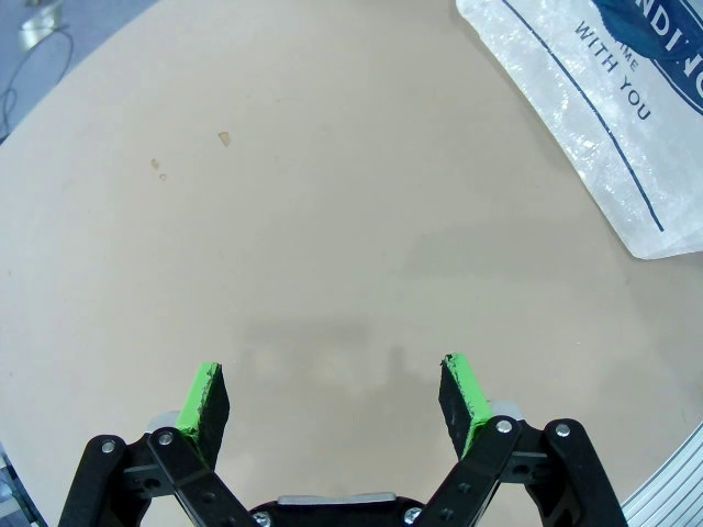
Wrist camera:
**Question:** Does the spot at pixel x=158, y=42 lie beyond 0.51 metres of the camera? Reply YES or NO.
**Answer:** NO.

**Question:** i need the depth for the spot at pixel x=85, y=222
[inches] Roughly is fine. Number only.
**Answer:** 11

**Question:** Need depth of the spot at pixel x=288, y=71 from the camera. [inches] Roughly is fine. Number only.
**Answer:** 11

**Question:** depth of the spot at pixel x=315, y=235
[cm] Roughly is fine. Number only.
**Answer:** 26

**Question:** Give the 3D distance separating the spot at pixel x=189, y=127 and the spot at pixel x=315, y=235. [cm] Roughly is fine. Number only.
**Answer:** 13

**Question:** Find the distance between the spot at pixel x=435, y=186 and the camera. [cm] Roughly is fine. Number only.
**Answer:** 25

